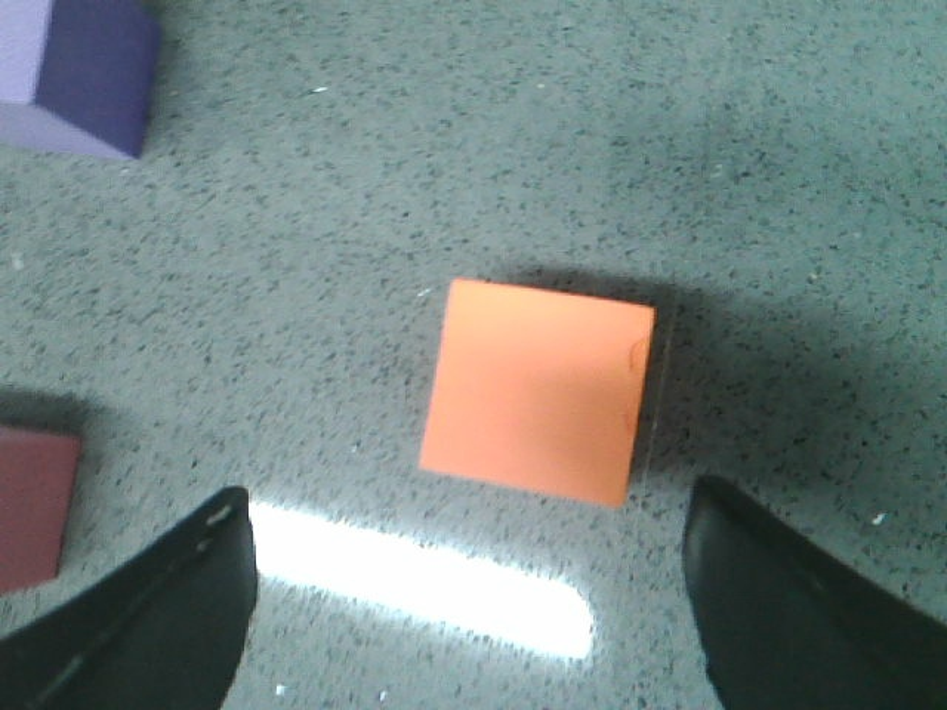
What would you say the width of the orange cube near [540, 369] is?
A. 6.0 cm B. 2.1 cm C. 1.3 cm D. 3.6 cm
A. 6.0 cm
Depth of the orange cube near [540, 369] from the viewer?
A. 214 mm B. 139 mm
A. 214 mm
